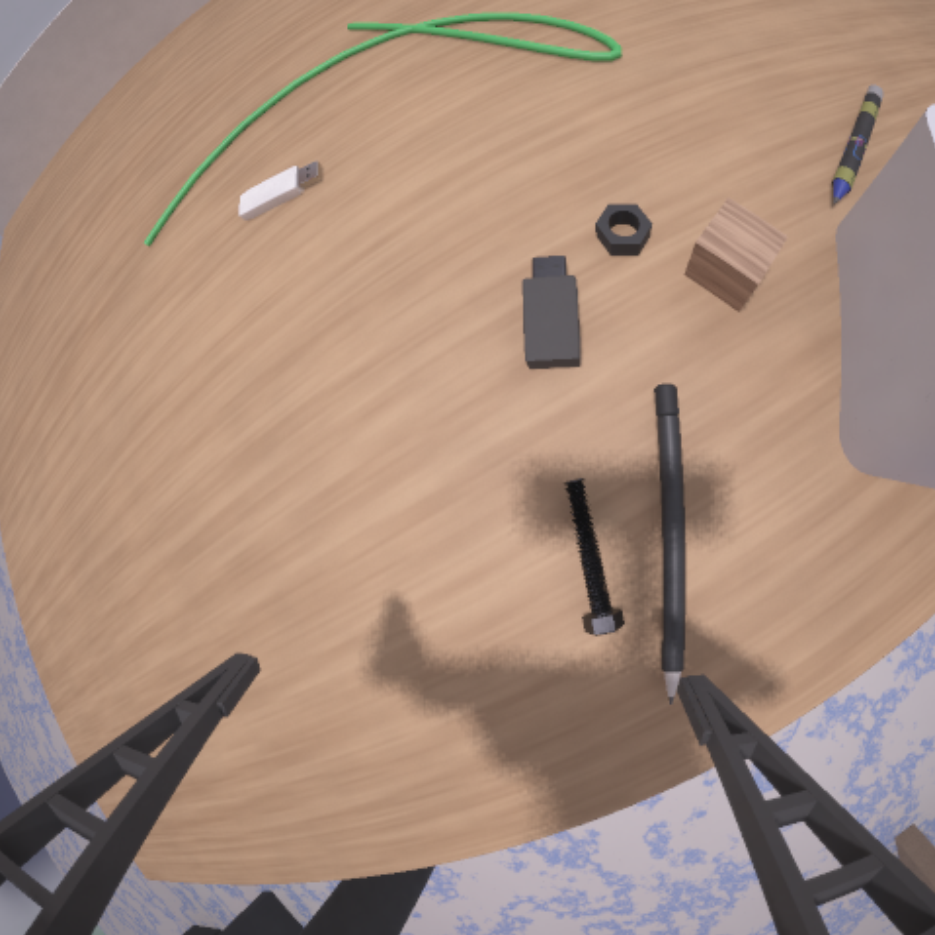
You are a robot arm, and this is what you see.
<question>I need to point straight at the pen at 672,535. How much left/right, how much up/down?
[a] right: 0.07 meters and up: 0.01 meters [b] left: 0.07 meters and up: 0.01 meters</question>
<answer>[a]</answer>
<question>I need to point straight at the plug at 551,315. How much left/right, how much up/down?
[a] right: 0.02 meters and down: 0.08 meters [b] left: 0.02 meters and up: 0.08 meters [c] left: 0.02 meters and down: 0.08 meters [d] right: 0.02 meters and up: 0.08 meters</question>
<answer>[d]</answer>
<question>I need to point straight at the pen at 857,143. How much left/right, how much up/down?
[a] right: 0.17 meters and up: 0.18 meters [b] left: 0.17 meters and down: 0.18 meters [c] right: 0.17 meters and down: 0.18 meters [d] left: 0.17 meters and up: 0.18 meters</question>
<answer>[a]</answer>
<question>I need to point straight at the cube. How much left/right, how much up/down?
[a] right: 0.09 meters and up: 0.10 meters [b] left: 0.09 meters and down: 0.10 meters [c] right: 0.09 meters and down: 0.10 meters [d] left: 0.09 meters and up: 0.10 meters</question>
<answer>[a]</answer>
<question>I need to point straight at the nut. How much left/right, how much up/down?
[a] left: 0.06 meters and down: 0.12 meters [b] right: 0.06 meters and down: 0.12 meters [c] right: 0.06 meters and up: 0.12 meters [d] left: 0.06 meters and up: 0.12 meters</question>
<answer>[c]</answer>
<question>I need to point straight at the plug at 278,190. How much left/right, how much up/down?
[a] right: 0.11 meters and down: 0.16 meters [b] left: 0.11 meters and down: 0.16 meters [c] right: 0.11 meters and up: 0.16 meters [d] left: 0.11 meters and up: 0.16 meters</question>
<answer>[d]</answer>
